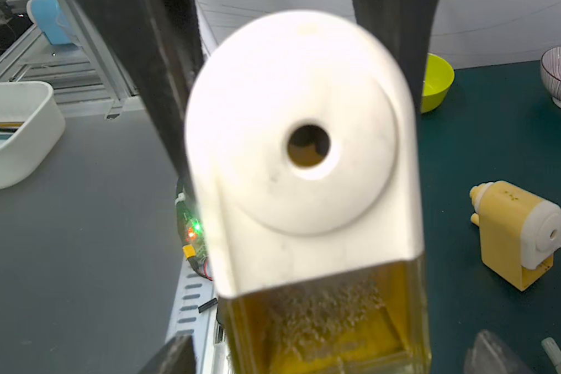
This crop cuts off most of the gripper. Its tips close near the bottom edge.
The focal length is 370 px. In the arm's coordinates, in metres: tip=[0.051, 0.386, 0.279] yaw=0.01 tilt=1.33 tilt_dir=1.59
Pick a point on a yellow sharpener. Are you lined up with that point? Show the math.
Yellow sharpener: pixel (519, 219)
Going straight down, the gripper lands at: (331, 356)
Error right in the image: about 0.162 m
Error up in the image: about 0.175 m
Image right, in the arm's axes = (cos(yaw), sin(yaw)) = (cos(0.01), sin(0.01)) = (1.000, 0.010)
Image up, in the arm's axes = (-sin(yaw), cos(yaw)) = (-0.010, 1.000)
Move = error right * image right + error up * image up = 0.162 * (1.000, 0.010) + 0.175 * (-0.010, 1.000) = (0.160, 0.177) m
New position = tip + move = (0.051, 0.386) + (0.160, 0.177) = (0.211, 0.563) m
Length of the move = sqrt(0.160^2 + 0.177^2) = 0.239 m
Lined up (within 0.02 m)? 0.239 >= 0.02, so no
